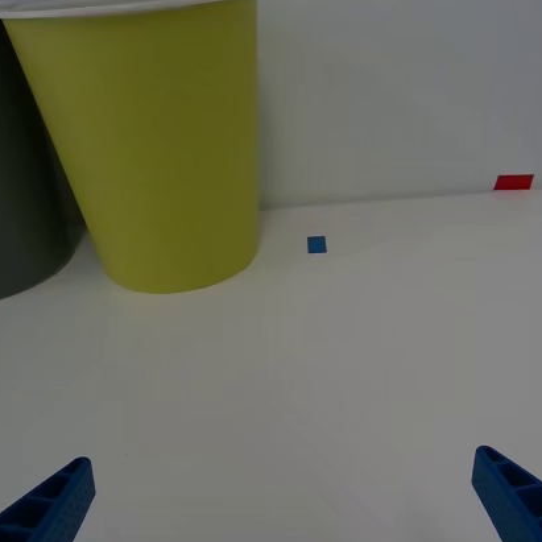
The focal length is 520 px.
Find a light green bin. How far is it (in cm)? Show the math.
Location: (154, 139)
Edges: (125, 5), (146, 292)
Apparent size = sqrt((146 - 125)**2 + (292 - 5)**2) = 288 px
Physical size ~ 23.4 cm
Distance from the camera = focal length * physical size / apparent size = 520 * 23.4 / 288 = 42.2 cm
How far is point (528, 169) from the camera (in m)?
0.581
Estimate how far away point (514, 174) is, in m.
0.584
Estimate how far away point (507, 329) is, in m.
0.383
